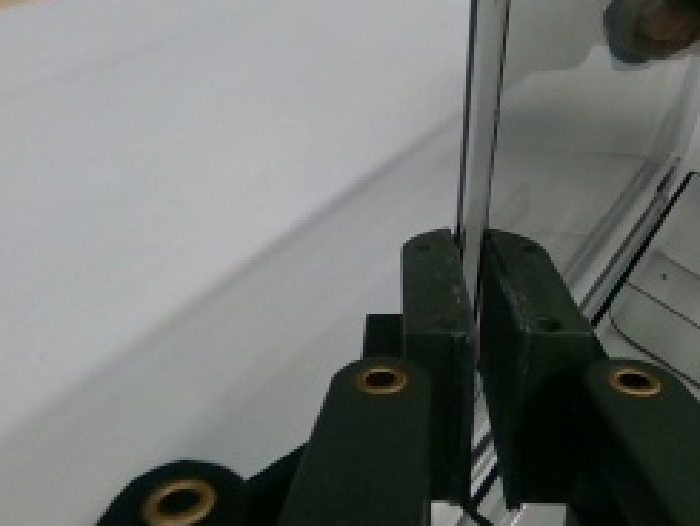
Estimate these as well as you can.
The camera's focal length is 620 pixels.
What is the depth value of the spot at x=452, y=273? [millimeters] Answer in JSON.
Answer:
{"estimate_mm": 93}
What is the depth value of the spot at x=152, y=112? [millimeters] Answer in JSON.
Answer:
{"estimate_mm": 292}
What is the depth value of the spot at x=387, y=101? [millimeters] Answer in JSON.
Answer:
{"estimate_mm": 324}
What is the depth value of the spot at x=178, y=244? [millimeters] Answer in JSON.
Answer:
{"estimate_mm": 242}
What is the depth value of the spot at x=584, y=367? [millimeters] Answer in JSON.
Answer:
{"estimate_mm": 75}
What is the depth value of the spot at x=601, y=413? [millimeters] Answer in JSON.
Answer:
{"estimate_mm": 65}
